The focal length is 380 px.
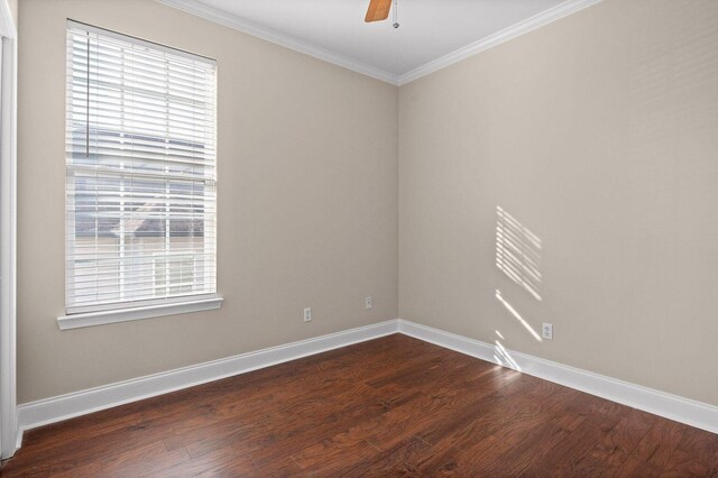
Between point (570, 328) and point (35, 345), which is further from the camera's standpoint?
point (570, 328)

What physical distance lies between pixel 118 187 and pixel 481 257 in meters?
2.94

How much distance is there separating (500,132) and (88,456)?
11.8ft

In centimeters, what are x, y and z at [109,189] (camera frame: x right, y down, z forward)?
(-167, -33, 256)

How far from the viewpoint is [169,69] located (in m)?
2.80

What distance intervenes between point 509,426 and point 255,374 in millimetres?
1925

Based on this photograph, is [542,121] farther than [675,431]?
Yes

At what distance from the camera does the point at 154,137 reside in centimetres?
274

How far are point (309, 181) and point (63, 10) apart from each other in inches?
78.8

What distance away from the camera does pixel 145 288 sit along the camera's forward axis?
2.71m

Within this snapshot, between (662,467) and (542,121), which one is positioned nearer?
(662,467)

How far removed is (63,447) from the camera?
2.08 m

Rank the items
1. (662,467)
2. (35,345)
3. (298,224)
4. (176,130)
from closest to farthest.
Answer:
(662,467) → (35,345) → (176,130) → (298,224)

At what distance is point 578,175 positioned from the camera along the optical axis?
2834 millimetres

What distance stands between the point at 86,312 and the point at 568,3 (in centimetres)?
399

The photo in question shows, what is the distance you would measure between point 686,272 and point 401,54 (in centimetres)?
288

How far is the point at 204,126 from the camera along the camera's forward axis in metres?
2.97

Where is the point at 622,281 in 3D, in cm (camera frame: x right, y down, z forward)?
(181, 29, 263)

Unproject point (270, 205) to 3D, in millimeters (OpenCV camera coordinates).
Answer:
(-759, -285, 3297)

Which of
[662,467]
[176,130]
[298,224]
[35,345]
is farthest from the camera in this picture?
[298,224]

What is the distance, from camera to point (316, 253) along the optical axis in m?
3.62

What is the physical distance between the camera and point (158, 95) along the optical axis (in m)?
2.75

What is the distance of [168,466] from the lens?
192 cm
